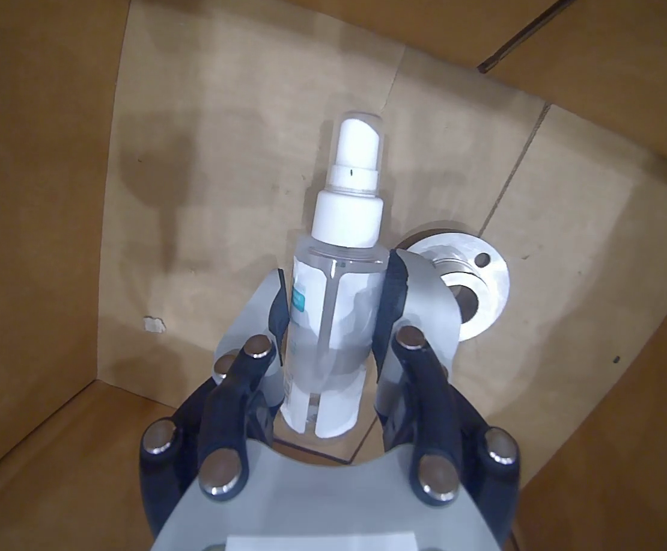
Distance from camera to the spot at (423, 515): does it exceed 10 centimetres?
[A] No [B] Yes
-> A
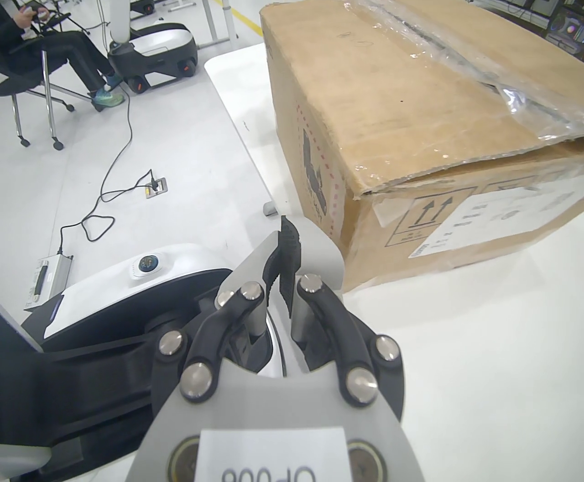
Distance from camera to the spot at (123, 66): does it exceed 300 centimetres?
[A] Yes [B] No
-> B
